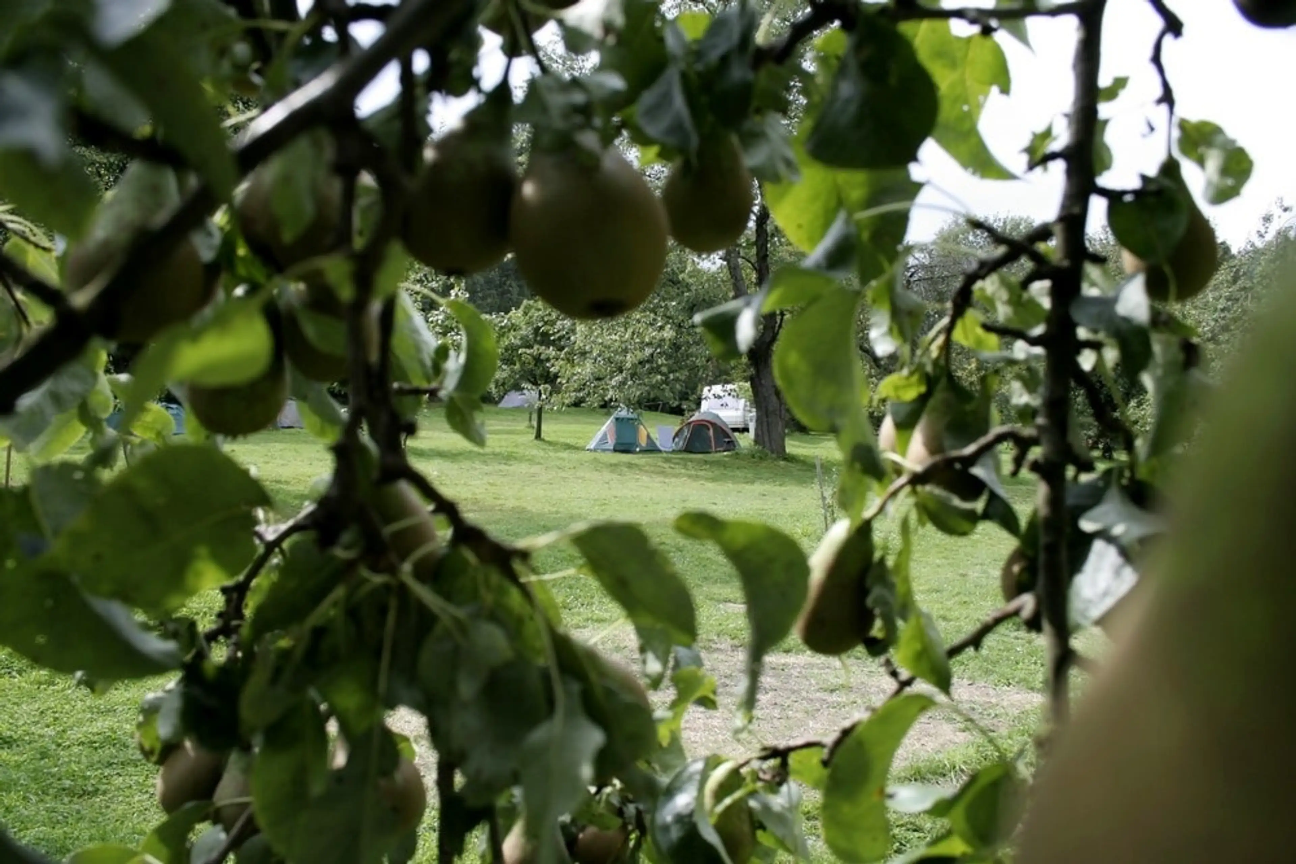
> Estimate the distance between the camera and the spot at pixel (x=479, y=202). [cm]
72.6 centimeters.
> Estimate the distance between the camera and the thin branch near (x=954, y=461). [cm]
85.7 centimeters.
> Estimate the distance between the camera and the pear near (x=587, y=232). [cm]
71.9 centimeters.
